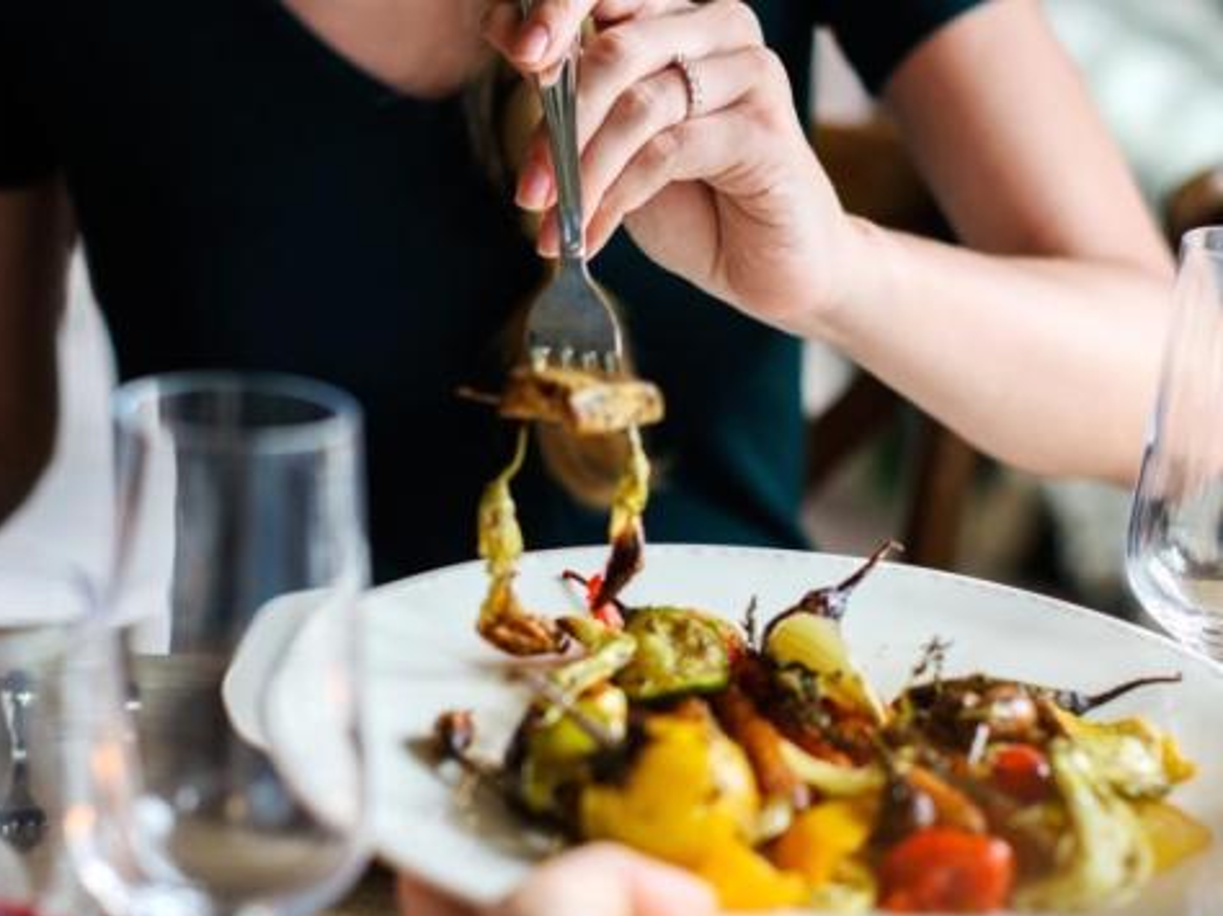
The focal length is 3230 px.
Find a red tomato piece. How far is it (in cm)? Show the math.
Location: (948, 873)
Endpoints: (881, 878), (1015, 868)
Apparent size = √((1015 - 881)² + (878 - 868)²) = 134 px
True size ≈ 4.0 cm
Depth = focal length · true size / apparent size = 3230 · 4.0 / 134 = 96.4 cm
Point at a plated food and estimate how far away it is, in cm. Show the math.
Location: (811, 754)
Endpoints: (486, 669), (1206, 847)
Apparent size = √((1206 - 486)² + (847 - 669)²) = 742 px
True size ≈ 23.1 cm
Depth = focal length · true size / apparent size = 3230 · 23.1 / 742 = 100.6 cm
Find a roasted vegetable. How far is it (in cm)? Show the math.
Location: (1002, 708)
Endpoints: (899, 708), (1177, 677)
Apparent size = √((1177 - 899)² + (708 - 677)²) = 280 px
True size ≈ 9.1 cm
Depth = focal length · true size / apparent size = 3230 · 9.1 / 280 = 105.0 cm
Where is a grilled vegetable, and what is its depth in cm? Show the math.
Location: (504, 571)
Endpoints: (519, 432), (519, 654)
Apparent size = 654 - 432 = 222 px
True size ≈ 7.7 cm
Depth = focal length · true size / apparent size = 3230 · 7.7 / 222 = 112.0 cm
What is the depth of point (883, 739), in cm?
103.0
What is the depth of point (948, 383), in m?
1.421
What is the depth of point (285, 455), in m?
0.839
